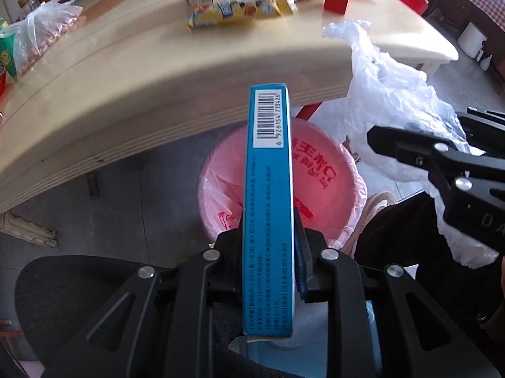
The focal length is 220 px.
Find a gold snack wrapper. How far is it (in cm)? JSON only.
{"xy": [221, 13], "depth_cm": 17.4}
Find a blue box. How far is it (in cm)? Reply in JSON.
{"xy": [268, 283], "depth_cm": 6.6}
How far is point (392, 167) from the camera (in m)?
0.11
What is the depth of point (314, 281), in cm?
6.9
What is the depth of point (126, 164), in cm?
62.0
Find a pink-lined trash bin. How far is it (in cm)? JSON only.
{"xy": [328, 187], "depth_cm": 41.8}
